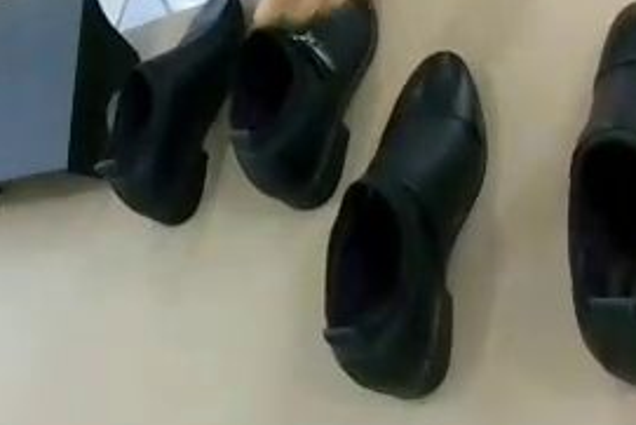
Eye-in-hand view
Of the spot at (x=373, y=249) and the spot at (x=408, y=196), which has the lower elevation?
spot at (x=373, y=249)

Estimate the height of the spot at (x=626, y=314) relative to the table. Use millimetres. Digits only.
88

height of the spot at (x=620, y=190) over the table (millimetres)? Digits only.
73

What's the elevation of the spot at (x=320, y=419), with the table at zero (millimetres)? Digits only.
0

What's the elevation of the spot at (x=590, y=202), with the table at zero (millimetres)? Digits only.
83

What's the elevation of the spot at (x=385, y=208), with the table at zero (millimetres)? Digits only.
84

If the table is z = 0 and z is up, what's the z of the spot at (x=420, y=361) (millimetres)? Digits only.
44

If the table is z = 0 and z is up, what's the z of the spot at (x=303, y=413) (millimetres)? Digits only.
0

